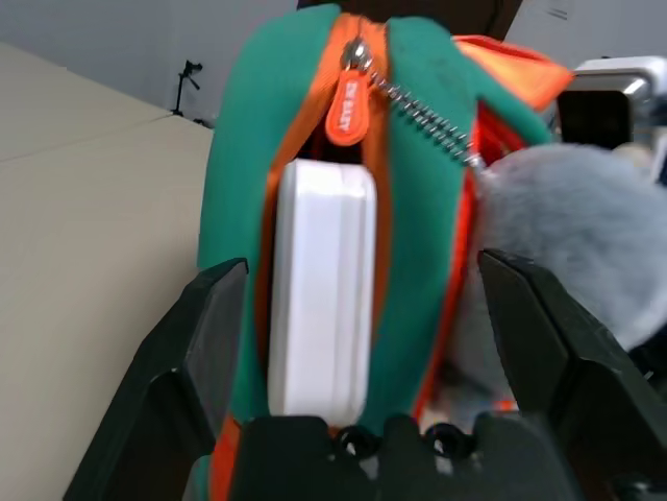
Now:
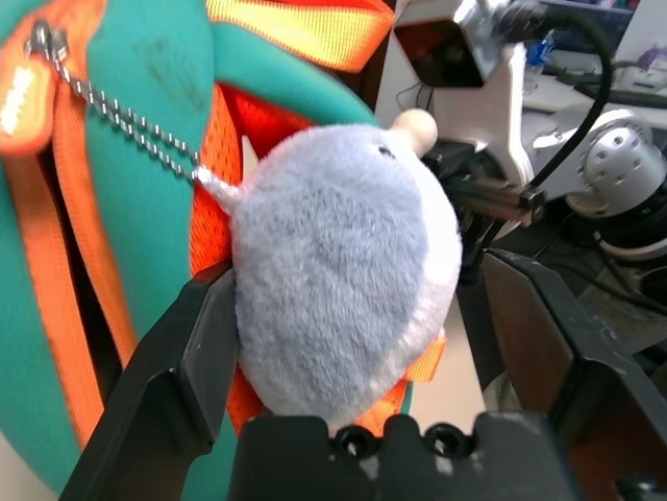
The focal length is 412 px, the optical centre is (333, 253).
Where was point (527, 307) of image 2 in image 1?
on the gripper
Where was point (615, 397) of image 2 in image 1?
on the gripper
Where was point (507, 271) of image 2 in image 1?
on the gripper
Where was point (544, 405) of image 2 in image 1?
on the gripper
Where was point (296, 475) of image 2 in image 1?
on the gripper
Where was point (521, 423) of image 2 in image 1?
on the gripper
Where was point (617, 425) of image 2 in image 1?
on the gripper
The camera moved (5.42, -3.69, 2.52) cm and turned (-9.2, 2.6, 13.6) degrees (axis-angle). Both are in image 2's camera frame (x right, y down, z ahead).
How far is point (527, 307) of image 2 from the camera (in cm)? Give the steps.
Same point in image 1: it moves with the camera, so can't triangulate
Depth by eye ~ 9.3 cm
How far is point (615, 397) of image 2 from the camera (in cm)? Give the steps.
Same point in image 1: it moves with the camera, so can't triangulate
Depth by eye ~ 6.8 cm
